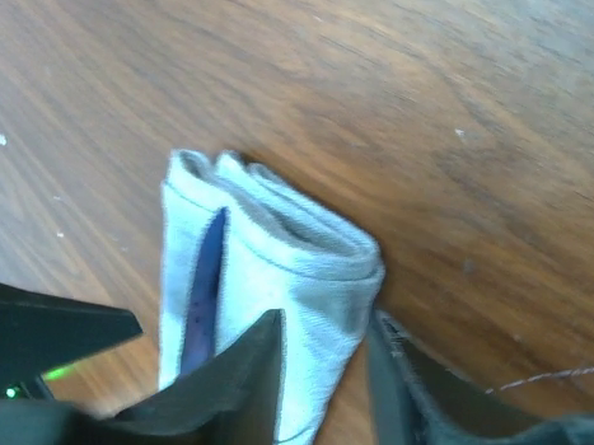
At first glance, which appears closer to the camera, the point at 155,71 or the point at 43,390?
the point at 155,71

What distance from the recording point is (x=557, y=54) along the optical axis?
10.6cm

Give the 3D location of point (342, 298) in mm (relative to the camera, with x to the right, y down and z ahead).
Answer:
(14, 22, 147)

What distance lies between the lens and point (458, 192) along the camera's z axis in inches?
5.09

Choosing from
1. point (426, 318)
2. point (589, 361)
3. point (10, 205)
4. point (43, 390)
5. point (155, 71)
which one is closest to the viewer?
point (589, 361)

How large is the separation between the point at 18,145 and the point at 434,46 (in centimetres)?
30.7

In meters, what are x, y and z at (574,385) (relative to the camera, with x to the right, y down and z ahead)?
(0.070, 0.041, 0.118)

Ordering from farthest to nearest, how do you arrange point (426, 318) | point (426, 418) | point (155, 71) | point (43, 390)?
point (43, 390), point (155, 71), point (426, 318), point (426, 418)

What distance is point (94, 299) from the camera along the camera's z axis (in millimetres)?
320

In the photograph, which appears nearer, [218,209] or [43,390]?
[218,209]

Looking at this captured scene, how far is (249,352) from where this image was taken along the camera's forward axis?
10.6 cm

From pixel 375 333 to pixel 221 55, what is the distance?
111 mm

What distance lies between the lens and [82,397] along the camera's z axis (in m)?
0.390

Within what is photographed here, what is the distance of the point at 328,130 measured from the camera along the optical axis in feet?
0.510

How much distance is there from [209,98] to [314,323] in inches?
3.72

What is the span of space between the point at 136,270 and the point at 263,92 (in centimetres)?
14.0

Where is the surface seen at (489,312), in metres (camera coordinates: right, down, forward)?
(0.052, 0.024, 0.131)

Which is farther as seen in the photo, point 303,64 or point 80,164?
point 80,164

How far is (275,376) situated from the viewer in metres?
0.139

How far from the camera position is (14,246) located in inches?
16.03

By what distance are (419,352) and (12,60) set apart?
31.3 centimetres

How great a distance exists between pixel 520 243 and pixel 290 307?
0.227 feet

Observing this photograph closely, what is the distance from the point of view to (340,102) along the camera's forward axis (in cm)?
15.0
